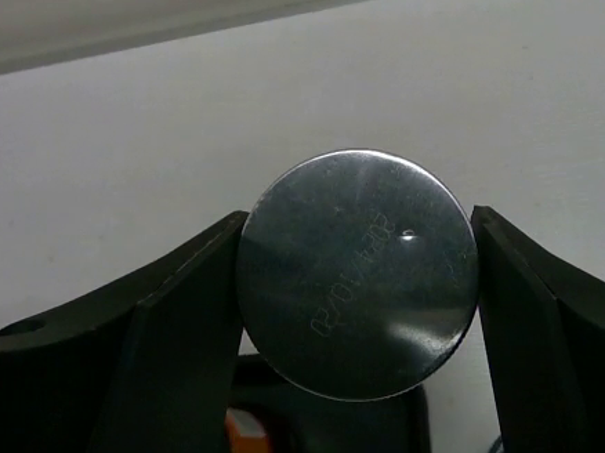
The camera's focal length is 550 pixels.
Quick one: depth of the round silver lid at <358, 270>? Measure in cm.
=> 12.4
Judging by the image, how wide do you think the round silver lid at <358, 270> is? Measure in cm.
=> 5.5
